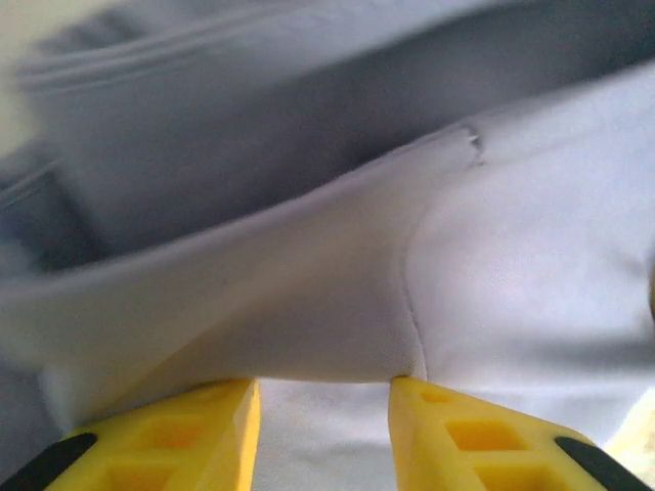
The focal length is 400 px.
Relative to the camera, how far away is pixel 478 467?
2.28 inches

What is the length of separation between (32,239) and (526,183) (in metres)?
0.134

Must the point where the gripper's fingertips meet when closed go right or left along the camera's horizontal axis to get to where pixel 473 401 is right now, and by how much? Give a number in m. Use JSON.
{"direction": "right", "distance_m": 0.029}

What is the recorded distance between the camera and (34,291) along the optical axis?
0.072 m

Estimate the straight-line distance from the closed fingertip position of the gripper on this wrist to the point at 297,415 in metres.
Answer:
0.018

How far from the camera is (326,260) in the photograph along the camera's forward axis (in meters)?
0.095

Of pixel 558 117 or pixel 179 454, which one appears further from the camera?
pixel 558 117

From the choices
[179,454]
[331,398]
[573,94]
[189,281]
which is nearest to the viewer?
[179,454]

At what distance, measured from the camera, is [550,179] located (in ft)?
0.443

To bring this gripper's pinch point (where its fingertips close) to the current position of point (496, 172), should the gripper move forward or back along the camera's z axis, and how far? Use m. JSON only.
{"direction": "forward", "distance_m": 0.029}

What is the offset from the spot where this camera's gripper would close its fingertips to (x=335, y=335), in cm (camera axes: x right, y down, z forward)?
(0.3, -1.4, 0.1)

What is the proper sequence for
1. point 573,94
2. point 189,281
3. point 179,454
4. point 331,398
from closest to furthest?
point 179,454 < point 189,281 < point 331,398 < point 573,94

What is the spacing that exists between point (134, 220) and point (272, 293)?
0.032 metres

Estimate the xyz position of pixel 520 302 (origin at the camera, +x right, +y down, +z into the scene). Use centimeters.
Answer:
(6.8, 1.8, 13.7)

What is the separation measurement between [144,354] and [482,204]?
0.332 feet

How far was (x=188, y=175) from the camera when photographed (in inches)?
3.21

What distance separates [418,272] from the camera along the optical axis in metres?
0.112

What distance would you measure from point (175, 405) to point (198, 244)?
31 millimetres

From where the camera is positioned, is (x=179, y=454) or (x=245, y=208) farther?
(x=245, y=208)

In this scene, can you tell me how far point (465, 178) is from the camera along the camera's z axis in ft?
0.382

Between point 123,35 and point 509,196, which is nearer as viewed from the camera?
point 123,35

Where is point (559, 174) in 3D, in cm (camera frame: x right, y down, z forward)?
(8.2, -2.6, 13.7)

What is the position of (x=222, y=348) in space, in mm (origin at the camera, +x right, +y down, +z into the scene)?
(-20, 21, 84)

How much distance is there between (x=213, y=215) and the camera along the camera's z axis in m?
0.086

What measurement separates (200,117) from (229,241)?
26 mm

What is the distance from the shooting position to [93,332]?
0.075 metres
